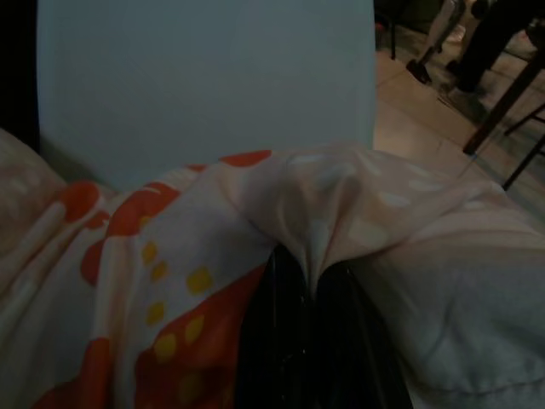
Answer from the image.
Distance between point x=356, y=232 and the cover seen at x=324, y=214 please 0.010m
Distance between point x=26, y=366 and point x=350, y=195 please 0.124m
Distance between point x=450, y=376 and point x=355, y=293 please 0.032m
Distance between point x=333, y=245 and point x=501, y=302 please 0.041m
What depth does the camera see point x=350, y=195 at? 0.101m
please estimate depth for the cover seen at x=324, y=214 0.096m
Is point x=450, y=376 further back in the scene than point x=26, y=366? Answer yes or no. no
